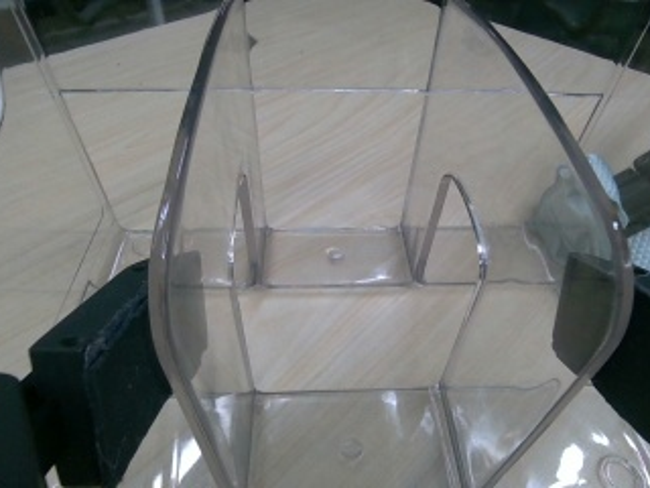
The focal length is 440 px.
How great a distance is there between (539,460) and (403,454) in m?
0.053

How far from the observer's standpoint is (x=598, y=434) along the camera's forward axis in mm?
173

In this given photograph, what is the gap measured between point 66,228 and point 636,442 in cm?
29.7

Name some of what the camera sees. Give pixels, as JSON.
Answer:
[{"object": "curved clear divider wall", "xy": [397, 253]}]

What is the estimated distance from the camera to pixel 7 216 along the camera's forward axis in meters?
0.259

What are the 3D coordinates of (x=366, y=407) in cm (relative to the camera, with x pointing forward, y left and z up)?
(18.1, -1.7, -6.7)

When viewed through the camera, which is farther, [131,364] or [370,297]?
[370,297]

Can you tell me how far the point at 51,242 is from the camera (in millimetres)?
245

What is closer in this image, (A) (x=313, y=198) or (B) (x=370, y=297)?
(B) (x=370, y=297)

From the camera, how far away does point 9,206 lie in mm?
265

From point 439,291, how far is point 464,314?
0.056ft

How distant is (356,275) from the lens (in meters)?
0.230

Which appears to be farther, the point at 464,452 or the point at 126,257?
the point at 126,257

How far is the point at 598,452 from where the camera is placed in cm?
16.8

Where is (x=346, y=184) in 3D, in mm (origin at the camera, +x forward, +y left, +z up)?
(281, -14, 38)

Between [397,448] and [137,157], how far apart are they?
9.64 inches

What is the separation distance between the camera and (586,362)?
0.076 meters

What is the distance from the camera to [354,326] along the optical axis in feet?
0.683
